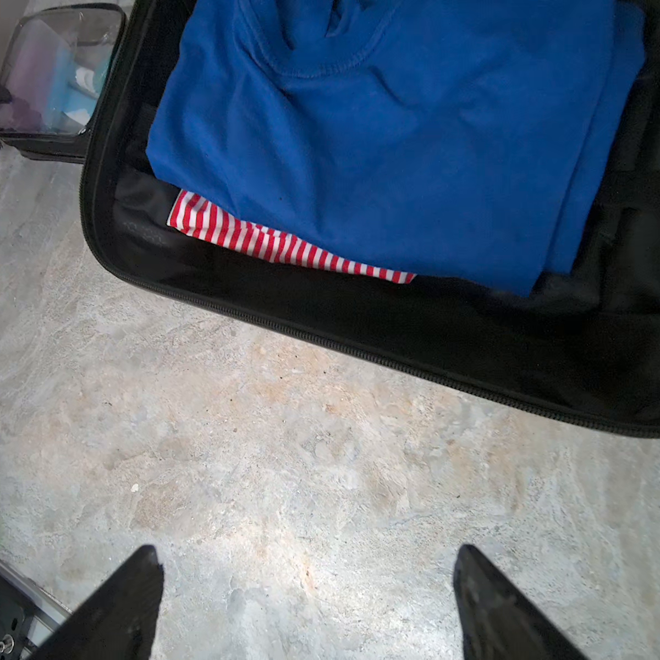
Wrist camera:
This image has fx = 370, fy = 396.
If the gripper slid straight sideways into the luggage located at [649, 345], which side of the luggage, as the camera sees it, would take the hit, right or left?
Answer:
left
Should a rope on the luggage be pulled leftwards to centre it in the frame?
Answer:
yes
